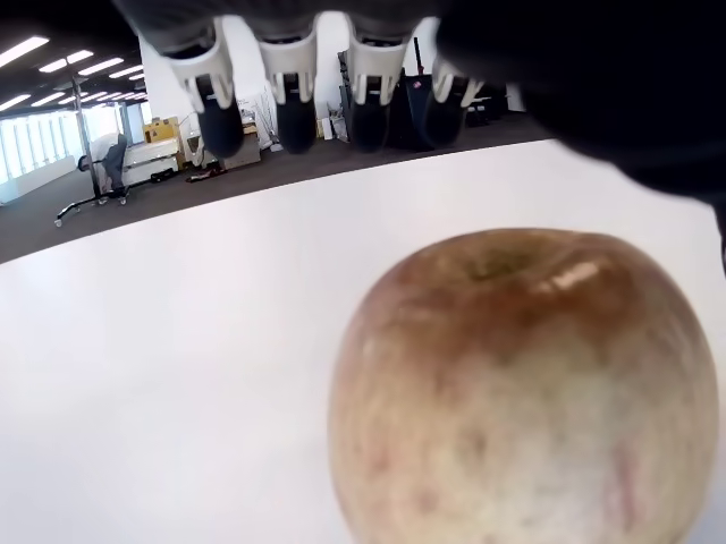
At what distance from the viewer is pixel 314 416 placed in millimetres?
152

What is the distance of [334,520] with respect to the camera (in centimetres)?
11.1

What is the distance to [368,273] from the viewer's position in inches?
10.14

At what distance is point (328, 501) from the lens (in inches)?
4.63

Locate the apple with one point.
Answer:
[523,385]

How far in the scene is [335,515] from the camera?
11.2 centimetres
